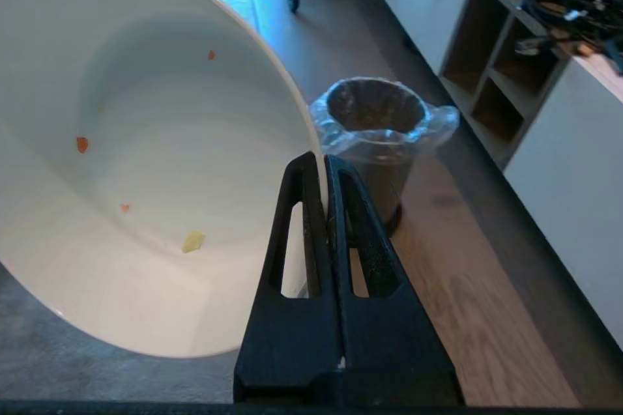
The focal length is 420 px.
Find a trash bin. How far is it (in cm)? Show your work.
Location: (420, 124)
Edge pixels: (314, 102), (412, 163)
Span in pixels = √((412 - 314)² + (163 - 102)²) = 115 px
Physical span ≈ 21.2 cm
Distance = focal length · physical span / span in pixels = 420 · 21.2 / 115 = 77.4 cm
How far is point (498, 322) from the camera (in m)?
0.841
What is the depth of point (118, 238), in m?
0.164
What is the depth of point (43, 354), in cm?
76.4
